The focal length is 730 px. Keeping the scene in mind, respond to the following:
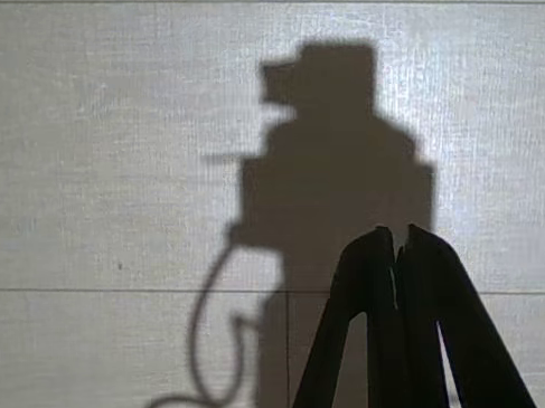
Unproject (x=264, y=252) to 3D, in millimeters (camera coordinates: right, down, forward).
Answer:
(-5, 35, 517)

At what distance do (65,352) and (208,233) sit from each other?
140mm

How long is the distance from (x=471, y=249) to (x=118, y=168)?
254 mm

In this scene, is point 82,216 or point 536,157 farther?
point 82,216

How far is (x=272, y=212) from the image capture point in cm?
51.4

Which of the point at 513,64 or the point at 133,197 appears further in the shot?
the point at 133,197

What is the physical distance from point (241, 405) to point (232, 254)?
4.45 inches

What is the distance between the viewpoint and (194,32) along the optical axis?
1.667ft

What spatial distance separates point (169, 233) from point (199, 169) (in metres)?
0.050

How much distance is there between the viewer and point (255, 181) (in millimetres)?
513

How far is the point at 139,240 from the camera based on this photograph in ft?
1.721

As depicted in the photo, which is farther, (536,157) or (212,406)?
(212,406)

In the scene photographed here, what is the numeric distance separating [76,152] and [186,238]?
0.313 ft

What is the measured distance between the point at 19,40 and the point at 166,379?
0.256m

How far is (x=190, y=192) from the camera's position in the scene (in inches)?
20.39

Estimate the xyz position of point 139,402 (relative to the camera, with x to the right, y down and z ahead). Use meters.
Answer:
(-0.098, 0.148, 0.536)

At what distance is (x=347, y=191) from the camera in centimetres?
50.8

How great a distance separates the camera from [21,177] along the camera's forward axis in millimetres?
529

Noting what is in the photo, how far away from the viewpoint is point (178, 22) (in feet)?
1.668

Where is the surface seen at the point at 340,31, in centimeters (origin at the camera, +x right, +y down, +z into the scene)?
(4.7, -11.4, 49.9)

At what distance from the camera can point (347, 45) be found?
49.9 cm
